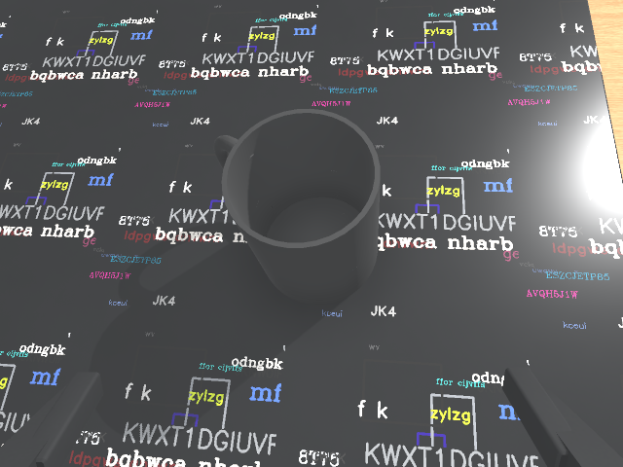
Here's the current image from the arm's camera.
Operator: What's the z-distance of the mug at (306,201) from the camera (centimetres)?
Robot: About 38.7 cm
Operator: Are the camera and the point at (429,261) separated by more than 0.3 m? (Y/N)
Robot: Y
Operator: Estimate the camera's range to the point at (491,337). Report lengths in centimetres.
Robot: About 33.5 cm
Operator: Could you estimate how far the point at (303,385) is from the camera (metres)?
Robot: About 0.336 m
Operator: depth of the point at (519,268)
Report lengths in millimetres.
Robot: About 352 mm
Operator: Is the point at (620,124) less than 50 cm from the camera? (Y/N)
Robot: N
